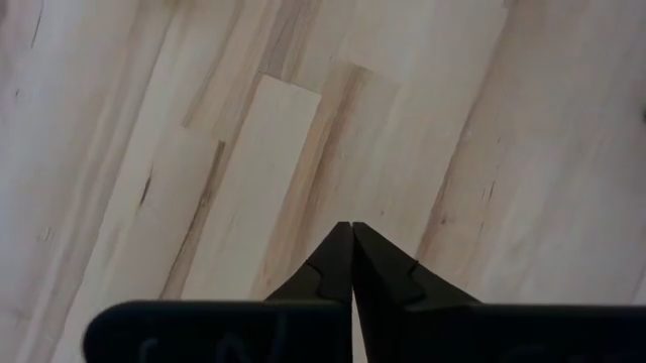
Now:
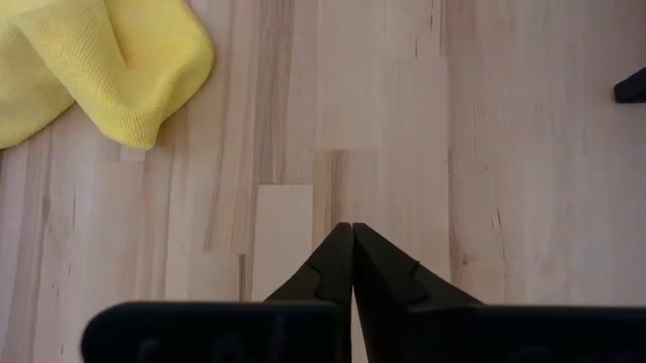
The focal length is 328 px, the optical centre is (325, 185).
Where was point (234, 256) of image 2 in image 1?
[214, 141]
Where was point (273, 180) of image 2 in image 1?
[280, 75]
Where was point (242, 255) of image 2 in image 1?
[222, 143]
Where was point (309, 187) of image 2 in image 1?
[317, 96]
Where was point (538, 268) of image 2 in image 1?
[506, 248]
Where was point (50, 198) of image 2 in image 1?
[6, 2]
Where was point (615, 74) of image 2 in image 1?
out of view
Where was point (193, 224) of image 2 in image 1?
[177, 93]
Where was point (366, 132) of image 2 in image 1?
[396, 60]
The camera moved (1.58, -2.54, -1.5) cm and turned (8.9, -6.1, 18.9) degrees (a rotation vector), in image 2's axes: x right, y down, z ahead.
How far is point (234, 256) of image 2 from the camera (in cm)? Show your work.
Same point in image 1: (214, 141)
Lens distortion: small
With the camera's turn undone = (214, 141) rotated by (-8.9, 6.1, -18.9) degrees = (252, 223)
Shift in y = 223 - 256 = -33 px
Pixels from centre = 223 - 185 = 38 px
Depth = (focal length * move down - pixels from centre * move ahead) / shift = (328 * (-2.54) - 38 * (-1.5)) / (-33) = (-833.12 - (-57)) / (-33) = -776.12 / (-33) = 23.5 cm
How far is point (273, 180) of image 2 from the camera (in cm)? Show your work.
Same point in image 1: (280, 75)
Lens distortion: small
With the camera's turn undone = (280, 75) rotated by (-8.9, 6.1, -18.9) degrees = (292, 143)
Shift in y = 143 - 180 = -37 px
Pixels from centre = 143 - 185 = -42 px
Depth = (focal length * move down - pixels from centre * move ahead) / shift = (328 * (-2.54) - (-42) * (-1.5)) / (-37) = (-833.12 - 63) / (-37) = -896.12 / (-37) = 24.2 cm
